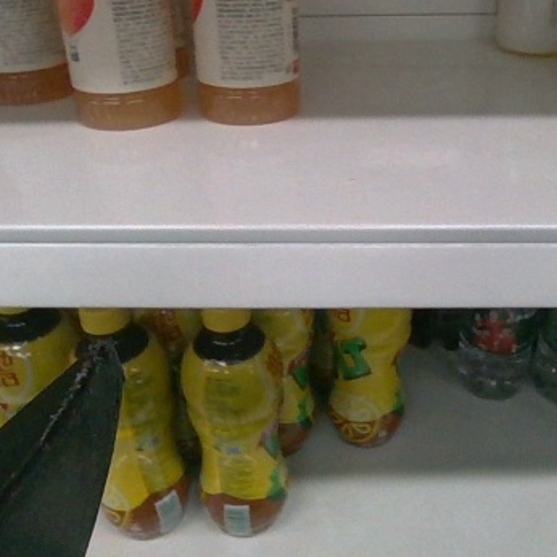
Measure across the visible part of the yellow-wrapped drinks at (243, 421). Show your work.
Actual size ≈ 5.4 cm
Edge pixels: (193, 425), (277, 420)
Size in pixels = √((277 - 193)² + (425 - 420)²) = 84 px
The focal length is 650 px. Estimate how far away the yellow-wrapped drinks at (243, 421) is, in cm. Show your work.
Distance from the camera = focal length · actual size / size in pixels = 650 · 5.4 / 84 = 41.8 cm
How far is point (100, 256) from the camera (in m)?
0.274
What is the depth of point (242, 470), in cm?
43.8
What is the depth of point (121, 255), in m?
0.273
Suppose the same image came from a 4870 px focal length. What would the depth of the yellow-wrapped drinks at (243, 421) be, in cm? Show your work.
Distance from the camera = focal length · actual size / size in pixels = 4870 · 5.4 / 84 = 313.1 cm
